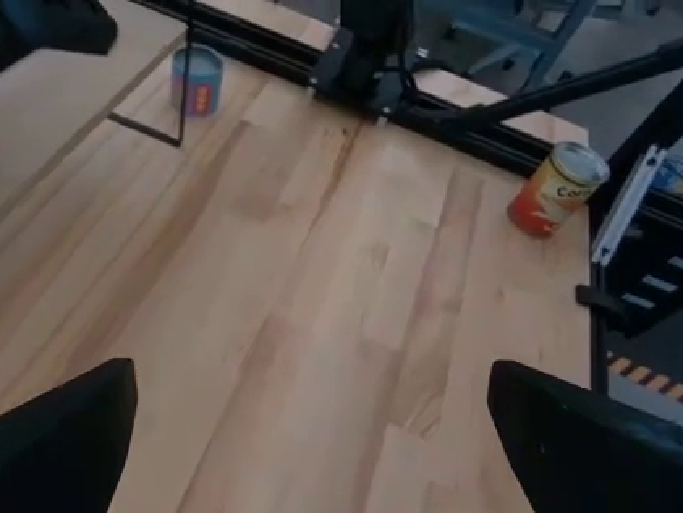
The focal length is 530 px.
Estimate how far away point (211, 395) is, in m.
0.459
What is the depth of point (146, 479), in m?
0.411
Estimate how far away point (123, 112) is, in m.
0.639
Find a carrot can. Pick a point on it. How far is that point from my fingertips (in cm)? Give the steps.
Where the fingertips would meet: at (322, 388), depth ≈ 11.0 cm
Carrot can: at (570, 175), depth ≈ 58.7 cm
Ahead = object depth - fingertip depth = 58.7 - 11.0 = 47.7 cm
Right of the fingertips ≈ 32.5 cm
Down from the fingertips ≈ -15.6 cm
Distance = √(ahead² + right² + down²) = √(47.7² + 32.5² + (-15.6)²) = 59.8 cm
